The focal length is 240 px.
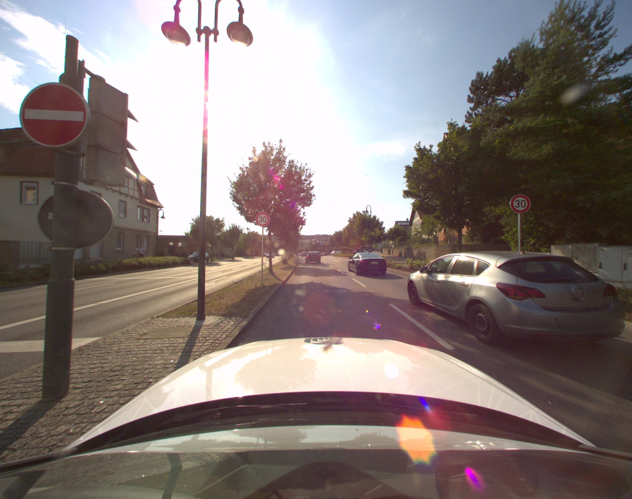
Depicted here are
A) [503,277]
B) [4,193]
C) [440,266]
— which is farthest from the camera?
[4,193]

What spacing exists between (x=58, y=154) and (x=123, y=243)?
25614 mm

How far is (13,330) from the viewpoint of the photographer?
4.73 metres

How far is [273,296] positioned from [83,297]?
6.88 m

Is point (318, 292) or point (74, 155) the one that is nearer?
point (74, 155)

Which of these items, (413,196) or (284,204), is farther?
(284,204)

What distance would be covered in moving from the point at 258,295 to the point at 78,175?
18.3 ft

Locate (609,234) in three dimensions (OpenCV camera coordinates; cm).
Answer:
(1013, -47, 829)

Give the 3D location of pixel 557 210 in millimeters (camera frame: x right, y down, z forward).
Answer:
(9537, -1495, 9536)

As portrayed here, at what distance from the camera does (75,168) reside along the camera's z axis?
7.73 ft

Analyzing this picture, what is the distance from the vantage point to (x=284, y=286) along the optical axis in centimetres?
1024

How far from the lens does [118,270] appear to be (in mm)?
17353

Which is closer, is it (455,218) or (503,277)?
(503,277)

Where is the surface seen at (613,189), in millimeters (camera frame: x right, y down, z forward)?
(10014, -1975, 8080)

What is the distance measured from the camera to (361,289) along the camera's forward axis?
29.6 feet

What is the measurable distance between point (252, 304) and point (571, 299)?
596cm

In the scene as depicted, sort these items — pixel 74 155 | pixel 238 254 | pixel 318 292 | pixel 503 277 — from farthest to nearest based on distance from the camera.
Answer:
1. pixel 238 254
2. pixel 318 292
3. pixel 503 277
4. pixel 74 155

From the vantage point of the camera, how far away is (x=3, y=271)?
13318mm

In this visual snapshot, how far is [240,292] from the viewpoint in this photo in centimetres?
808

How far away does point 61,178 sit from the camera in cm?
231

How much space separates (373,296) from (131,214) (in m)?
26.0

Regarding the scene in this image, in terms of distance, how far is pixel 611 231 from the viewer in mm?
8027

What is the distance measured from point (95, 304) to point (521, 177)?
15.1 metres
